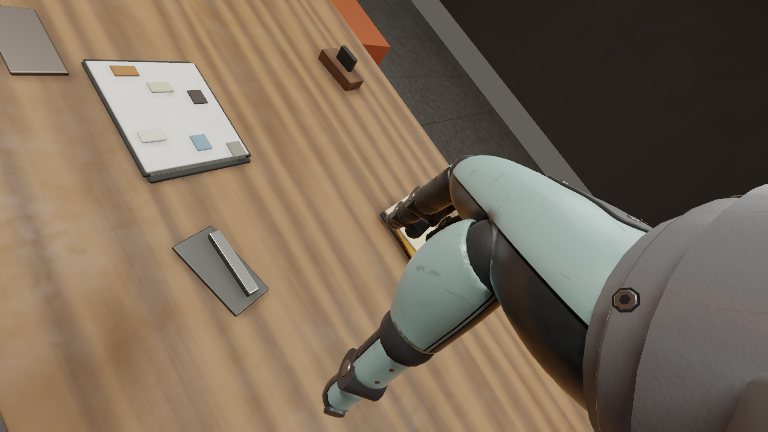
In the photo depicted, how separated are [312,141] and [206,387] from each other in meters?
0.40

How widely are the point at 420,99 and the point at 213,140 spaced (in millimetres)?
2352

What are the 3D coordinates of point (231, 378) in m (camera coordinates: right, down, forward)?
(-0.164, 0.175, 0.325)

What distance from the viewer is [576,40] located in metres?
3.37

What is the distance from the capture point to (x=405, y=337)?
0.10 metres

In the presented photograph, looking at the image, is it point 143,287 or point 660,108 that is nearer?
point 143,287

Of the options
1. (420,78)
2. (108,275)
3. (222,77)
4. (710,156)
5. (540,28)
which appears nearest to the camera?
(108,275)

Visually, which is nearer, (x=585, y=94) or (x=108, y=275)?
(x=108, y=275)

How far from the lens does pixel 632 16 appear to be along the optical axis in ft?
9.93

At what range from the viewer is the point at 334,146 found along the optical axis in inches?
22.70

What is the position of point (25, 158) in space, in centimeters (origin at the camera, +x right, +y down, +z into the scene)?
(-38.0, -6.1, 32.0)

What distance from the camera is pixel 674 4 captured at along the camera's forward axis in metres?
2.83

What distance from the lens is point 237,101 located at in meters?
0.51

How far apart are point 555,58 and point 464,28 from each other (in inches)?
50.32

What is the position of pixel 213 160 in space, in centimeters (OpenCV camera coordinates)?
(-23.8, -7.7, 42.1)

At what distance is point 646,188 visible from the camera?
133.41 inches

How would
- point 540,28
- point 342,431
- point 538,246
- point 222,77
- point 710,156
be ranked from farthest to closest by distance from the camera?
point 540,28 > point 710,156 > point 222,77 > point 342,431 > point 538,246

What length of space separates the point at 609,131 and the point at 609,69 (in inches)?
25.93

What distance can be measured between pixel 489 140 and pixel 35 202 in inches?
118.52

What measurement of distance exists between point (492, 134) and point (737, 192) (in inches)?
96.15

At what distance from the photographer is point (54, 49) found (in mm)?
382

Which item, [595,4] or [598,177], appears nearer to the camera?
[595,4]

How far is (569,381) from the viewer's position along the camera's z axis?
0.06 metres
